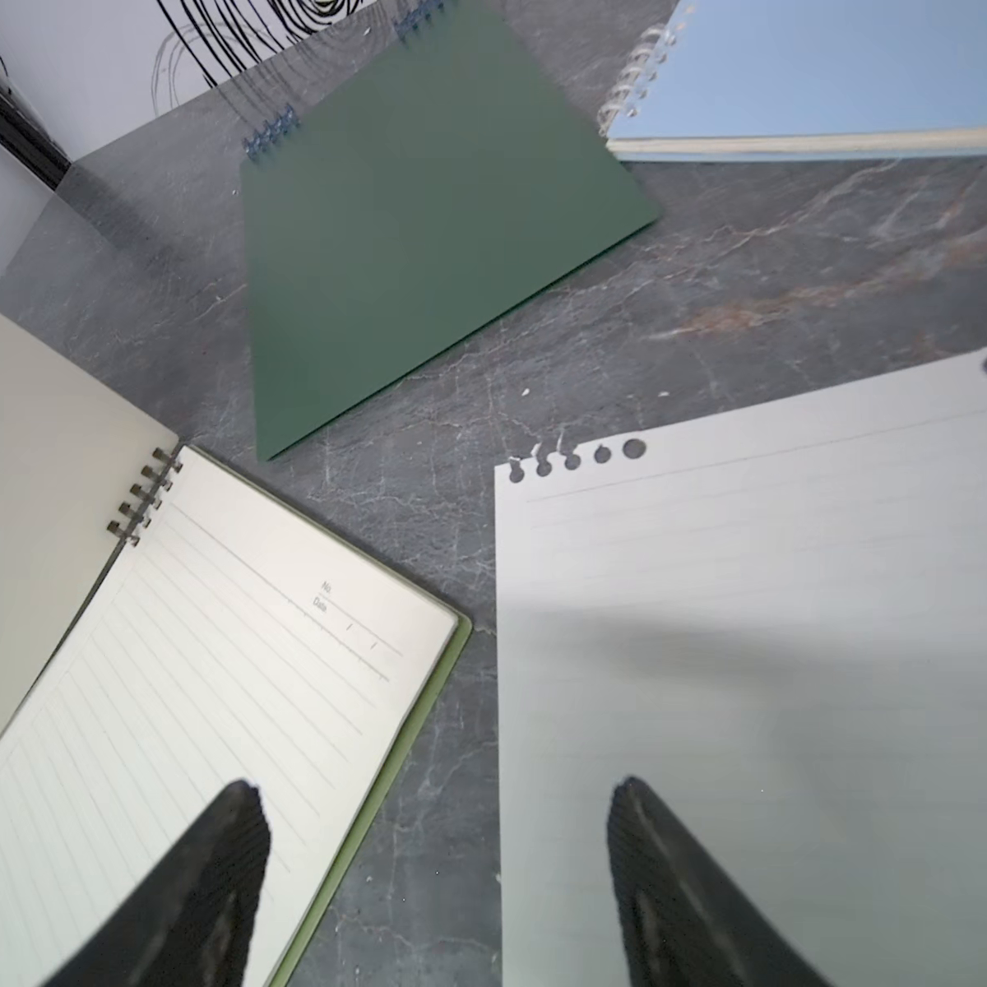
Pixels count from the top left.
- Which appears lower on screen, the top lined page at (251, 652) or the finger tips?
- The finger tips
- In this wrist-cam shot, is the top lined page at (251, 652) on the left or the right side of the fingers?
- Left
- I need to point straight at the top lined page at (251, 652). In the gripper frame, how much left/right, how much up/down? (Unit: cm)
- Left: 7.0 cm, down: 5.4 cm
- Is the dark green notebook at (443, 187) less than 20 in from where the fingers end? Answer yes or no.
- Yes
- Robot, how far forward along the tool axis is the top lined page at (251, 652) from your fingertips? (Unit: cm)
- Roughly 9.6 cm
